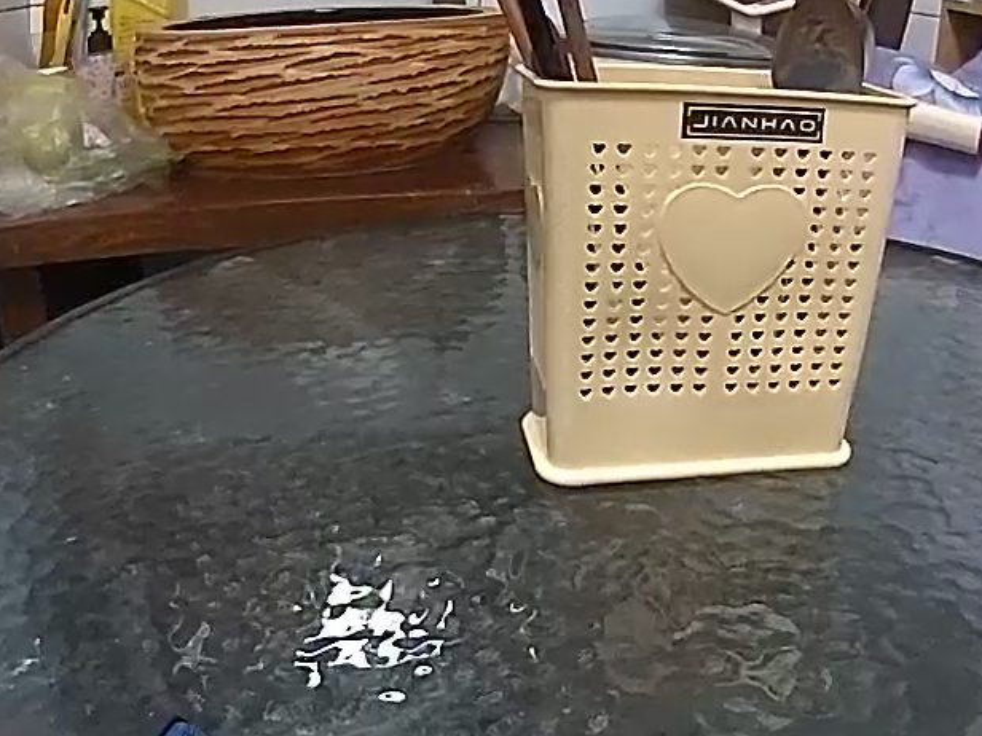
Where would you grab the cream perforated utensil holder near (703,212), its left or right side, to pull it in toward the middle of the image?
Left.
For the cream perforated utensil holder near (703,212) to be kept by the crop, which half of the frame should be trimmed off, right or left?
Left.
